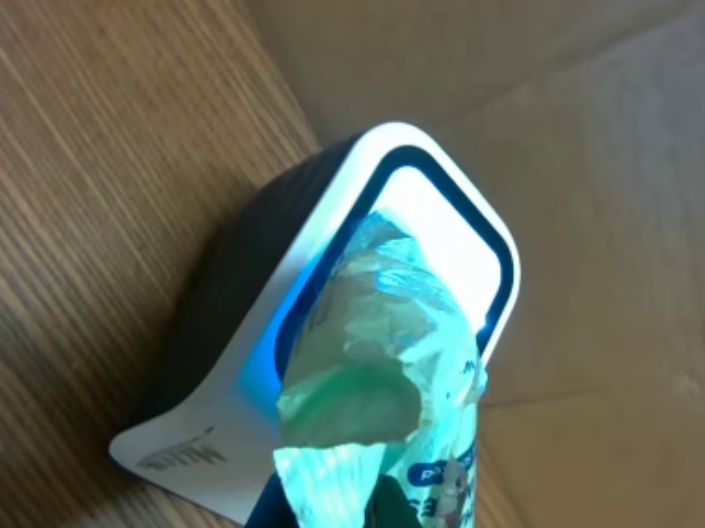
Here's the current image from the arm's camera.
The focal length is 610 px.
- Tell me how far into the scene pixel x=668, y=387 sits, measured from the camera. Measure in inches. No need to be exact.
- About 10 inches.
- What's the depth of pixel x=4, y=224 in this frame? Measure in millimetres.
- About 180 millimetres.
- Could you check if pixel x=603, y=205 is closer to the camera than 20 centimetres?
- Nope.
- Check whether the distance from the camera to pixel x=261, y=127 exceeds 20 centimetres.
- Yep.
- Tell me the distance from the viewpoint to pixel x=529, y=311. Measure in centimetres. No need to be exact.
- About 28 centimetres.
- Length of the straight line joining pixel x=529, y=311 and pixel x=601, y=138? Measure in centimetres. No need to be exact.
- About 9 centimetres.
